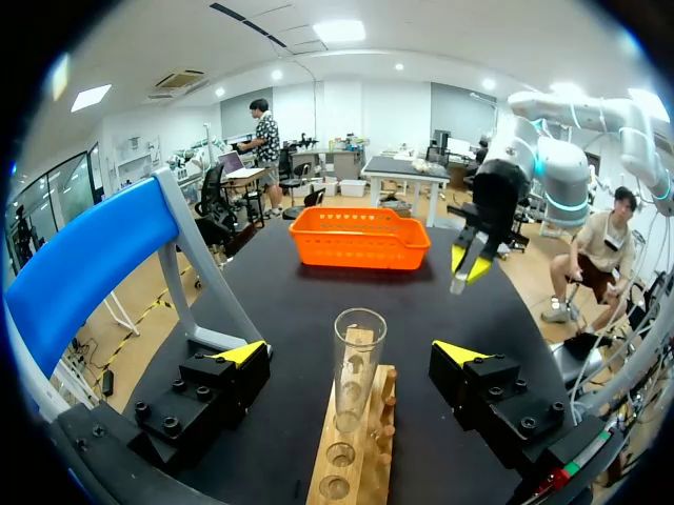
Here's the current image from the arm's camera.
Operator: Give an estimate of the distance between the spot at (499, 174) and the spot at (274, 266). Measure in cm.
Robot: My estimate is 46.4cm.
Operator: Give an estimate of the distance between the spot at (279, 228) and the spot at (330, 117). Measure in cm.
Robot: My estimate is 455.0cm.
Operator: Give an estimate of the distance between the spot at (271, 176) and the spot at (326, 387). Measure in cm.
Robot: My estimate is 266.1cm.
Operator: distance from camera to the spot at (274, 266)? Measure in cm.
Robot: 49.0cm.
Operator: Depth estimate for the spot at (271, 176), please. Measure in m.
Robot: Around 2.448m.
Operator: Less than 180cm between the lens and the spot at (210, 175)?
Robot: Yes
